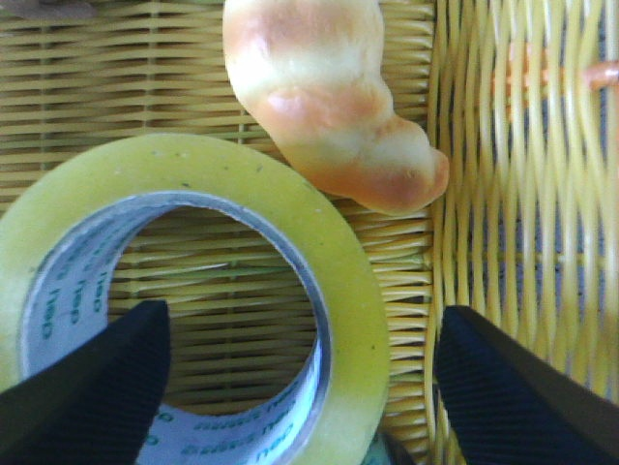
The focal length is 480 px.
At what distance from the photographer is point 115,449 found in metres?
0.09

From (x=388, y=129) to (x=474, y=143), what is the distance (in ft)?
0.12

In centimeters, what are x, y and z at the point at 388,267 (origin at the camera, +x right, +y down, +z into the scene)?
(3.0, 1.7, 17.2)

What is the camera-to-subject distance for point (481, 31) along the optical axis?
0.509 ft

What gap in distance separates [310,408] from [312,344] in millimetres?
50

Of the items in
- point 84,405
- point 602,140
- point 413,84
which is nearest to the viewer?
point 84,405

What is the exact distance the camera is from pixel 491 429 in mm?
90

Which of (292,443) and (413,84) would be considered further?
(413,84)

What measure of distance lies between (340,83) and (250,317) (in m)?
0.09

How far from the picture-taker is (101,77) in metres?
0.17

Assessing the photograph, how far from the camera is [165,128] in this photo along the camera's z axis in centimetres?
17.3

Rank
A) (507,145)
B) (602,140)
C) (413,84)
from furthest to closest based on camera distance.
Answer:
(413,84)
(507,145)
(602,140)

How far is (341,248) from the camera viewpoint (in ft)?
0.41

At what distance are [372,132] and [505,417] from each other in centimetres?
8.3

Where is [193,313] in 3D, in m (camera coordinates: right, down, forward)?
(-0.042, 0.034, 0.177)

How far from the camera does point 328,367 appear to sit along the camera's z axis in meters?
0.13

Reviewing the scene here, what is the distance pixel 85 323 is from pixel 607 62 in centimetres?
16.9

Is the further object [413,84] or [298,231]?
[413,84]

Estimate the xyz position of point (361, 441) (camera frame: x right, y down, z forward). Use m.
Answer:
(0.014, 0.058, 0.126)

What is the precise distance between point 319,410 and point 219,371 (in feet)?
0.21

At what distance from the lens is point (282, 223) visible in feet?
0.41

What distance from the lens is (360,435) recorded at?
12.6 cm

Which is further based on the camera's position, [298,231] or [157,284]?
[157,284]
